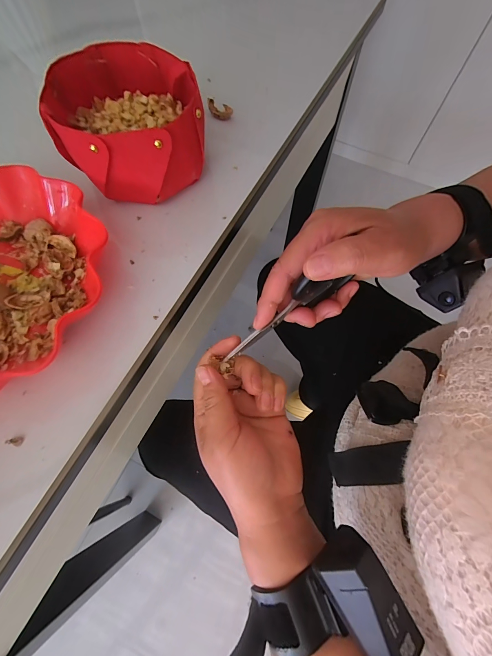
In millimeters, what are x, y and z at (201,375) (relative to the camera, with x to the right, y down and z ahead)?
(-31, 33, 208)

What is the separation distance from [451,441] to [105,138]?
27.5 cm

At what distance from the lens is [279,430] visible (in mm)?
228

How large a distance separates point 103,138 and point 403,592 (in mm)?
395

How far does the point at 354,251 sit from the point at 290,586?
0.663 ft

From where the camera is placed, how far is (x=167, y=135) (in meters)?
0.21

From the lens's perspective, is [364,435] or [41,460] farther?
[364,435]

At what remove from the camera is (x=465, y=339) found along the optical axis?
0.591ft

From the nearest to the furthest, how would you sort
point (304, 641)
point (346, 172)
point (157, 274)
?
point (304, 641)
point (157, 274)
point (346, 172)

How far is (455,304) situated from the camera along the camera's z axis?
23.5cm

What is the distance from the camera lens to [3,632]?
0.946 ft

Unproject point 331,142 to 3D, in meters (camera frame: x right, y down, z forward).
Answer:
(0.174, -0.379, 0.610)

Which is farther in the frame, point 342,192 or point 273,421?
point 342,192

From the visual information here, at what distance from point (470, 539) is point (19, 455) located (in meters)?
0.25

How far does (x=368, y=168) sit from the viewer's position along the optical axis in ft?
4.48

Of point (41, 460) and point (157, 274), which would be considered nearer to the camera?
point (41, 460)

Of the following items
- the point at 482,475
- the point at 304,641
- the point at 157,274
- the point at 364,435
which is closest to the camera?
the point at 482,475

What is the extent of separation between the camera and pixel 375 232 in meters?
0.17

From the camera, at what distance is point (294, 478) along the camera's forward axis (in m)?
0.21

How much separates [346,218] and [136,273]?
6.38 inches

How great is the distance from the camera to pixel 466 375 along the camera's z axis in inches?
6.36

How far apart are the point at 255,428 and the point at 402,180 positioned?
1.55 metres

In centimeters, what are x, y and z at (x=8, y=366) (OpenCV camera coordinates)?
(-16.4, 2.7, 20.6)
